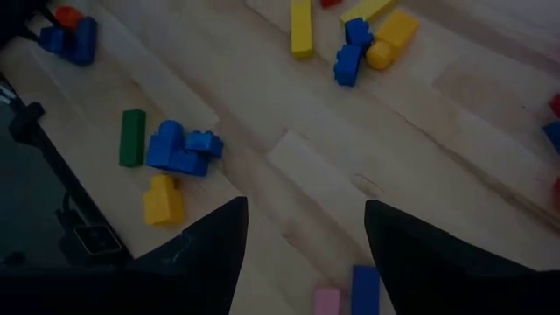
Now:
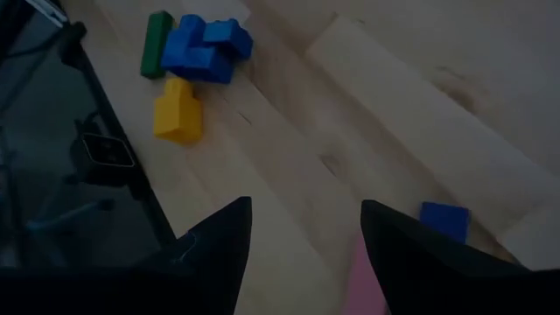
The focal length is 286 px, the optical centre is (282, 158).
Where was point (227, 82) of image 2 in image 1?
[204, 175]
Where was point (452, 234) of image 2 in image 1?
[371, 285]
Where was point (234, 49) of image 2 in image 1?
[211, 153]
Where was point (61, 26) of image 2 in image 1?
[8, 102]
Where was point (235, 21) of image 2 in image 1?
[212, 133]
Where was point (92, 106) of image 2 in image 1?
[60, 187]
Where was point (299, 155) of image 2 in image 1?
[268, 234]
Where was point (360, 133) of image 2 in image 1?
[309, 217]
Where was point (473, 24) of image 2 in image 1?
[373, 147]
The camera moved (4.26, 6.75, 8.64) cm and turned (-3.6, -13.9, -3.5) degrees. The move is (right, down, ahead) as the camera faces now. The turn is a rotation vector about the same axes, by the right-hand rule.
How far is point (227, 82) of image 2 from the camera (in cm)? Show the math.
Same point in image 1: (204, 175)
Lens distortion: small
Corrected for the turn = (204, 175) rotated by (3.6, 13.9, 3.5) degrees = (275, 154)
Shift in y = 154 - 82 = 72 px
Pixels from centre = 154 - 158 = -4 px
Depth = (focal length * move down - pixels from centre * move ahead) / shift = (286 * 6.75 - (-4) * 8.64) / 72 = (1930.5 - (-34.56)) / 72 = 1965.06 / 72 = 27.3 cm
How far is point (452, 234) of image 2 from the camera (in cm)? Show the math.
Same point in image 1: (371, 285)
Lens distortion: small
Corrected for the turn = (371, 285) rotated by (3.6, 13.9, 3.5) degrees = (443, 284)
Shift in y = 284 - 234 = 50 px
Pixels from centre = 284 - 158 = 126 px
Depth = (focal length * move down - pixels from centre * move ahead) / shift = (286 * 6.75 - 126 * 8.64) / 50 = (1930.5 - 1088.64) / 50 = 841.86 / 50 = 16.8 cm
